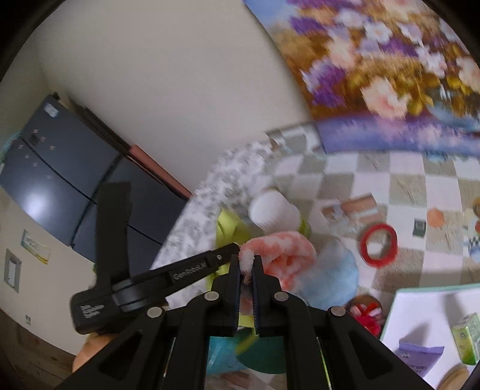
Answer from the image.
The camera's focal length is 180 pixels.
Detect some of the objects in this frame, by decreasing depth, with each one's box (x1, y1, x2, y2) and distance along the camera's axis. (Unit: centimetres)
white cap bottle: [249, 189, 310, 236]; 22.2 cm
red ring: [360, 224, 398, 268]; 16.5 cm

